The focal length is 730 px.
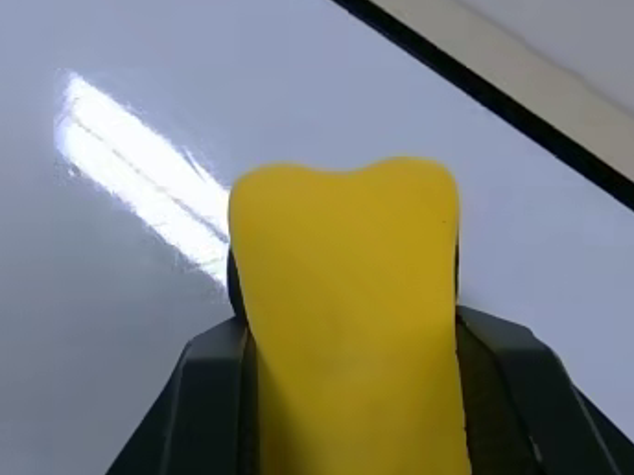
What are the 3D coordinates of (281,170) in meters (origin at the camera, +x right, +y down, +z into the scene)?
(-0.005, -0.009, 0.102)

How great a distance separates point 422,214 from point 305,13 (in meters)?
0.063

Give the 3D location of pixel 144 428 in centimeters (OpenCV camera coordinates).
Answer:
(-1.7, 1.9, 7.1)

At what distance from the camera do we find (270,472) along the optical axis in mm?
85

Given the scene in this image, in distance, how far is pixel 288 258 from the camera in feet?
0.313

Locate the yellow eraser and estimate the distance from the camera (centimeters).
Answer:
(352,420), 8.7 centimeters

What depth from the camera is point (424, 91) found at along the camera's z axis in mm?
141

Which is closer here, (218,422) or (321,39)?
(218,422)

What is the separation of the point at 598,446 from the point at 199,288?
7.7 centimetres

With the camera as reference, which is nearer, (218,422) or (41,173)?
(218,422)

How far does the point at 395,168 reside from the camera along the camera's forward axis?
10.3 cm

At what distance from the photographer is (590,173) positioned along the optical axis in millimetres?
137

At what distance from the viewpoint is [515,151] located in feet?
0.449

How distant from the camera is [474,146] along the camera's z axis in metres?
0.136

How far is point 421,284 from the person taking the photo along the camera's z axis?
95 millimetres

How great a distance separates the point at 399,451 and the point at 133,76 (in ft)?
0.296

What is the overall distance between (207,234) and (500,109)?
0.061m

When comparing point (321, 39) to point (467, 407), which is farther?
point (321, 39)
